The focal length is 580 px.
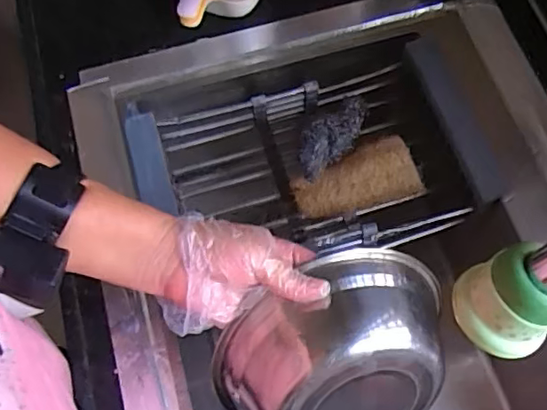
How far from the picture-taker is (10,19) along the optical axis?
1.632 m

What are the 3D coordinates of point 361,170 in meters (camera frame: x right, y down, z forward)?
(0.097, -0.037, 0.625)

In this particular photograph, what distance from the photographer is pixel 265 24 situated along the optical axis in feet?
2.272

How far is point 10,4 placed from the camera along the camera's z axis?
5.249 feet

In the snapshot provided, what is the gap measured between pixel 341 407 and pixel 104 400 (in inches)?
8.91

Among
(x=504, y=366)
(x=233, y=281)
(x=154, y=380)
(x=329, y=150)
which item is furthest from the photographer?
(x=504, y=366)

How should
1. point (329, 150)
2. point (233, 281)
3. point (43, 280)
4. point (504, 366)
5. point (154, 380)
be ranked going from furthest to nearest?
point (504, 366)
point (329, 150)
point (154, 380)
point (233, 281)
point (43, 280)

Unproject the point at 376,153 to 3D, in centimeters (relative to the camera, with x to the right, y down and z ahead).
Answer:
(11.4, -5.8, 63.2)

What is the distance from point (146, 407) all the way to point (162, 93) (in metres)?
0.343

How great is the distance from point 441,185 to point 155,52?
1.215 ft

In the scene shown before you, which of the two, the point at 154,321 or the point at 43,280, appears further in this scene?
the point at 154,321

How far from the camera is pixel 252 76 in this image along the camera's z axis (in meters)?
0.681

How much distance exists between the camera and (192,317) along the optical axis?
0.427m

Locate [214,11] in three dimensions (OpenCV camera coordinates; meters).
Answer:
(-0.069, -0.231, 0.687)

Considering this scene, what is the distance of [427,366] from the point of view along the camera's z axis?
0.443 m

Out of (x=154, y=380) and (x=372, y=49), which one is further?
(x=372, y=49)

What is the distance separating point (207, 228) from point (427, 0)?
44.2 centimetres

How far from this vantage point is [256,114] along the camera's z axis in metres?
0.696

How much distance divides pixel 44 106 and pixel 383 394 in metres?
0.465

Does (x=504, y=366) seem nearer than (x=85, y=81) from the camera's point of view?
No

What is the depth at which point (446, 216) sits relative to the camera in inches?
24.40

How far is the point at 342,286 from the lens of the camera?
17.06 inches

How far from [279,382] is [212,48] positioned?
1.367 feet
